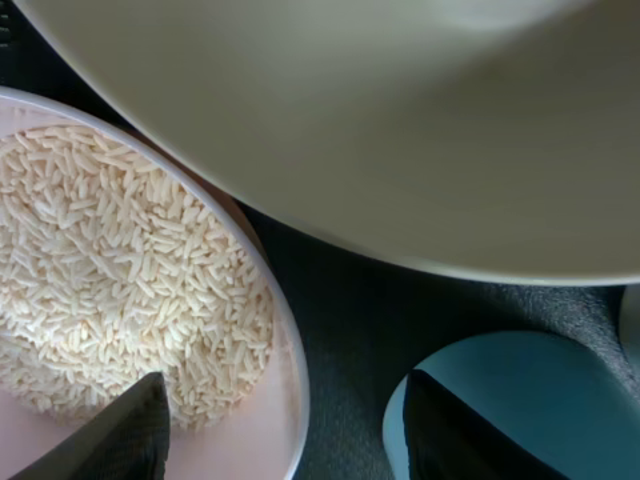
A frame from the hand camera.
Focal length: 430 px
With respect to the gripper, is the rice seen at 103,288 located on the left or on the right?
left
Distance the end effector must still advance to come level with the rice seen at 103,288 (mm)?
25mm
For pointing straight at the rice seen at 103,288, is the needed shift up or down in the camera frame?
up
